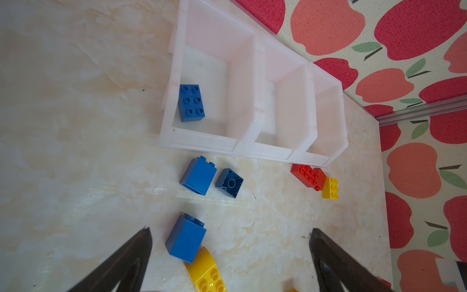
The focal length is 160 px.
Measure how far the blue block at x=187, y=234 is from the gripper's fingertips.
12.7 centimetres
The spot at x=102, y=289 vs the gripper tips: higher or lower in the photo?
lower
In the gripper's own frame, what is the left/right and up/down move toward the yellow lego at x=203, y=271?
left by 3.2 centimetres, down by 12.7 centimetres
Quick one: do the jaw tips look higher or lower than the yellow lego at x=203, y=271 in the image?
higher
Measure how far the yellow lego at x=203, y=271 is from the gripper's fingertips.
13.9 centimetres
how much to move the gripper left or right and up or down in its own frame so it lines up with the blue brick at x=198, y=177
left by 4.2 centimetres, down by 4.6 centimetres
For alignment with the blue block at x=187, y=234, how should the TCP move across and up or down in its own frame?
left by 5.2 centimetres, down by 9.3 centimetres
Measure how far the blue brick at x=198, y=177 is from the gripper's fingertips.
12.8 centimetres
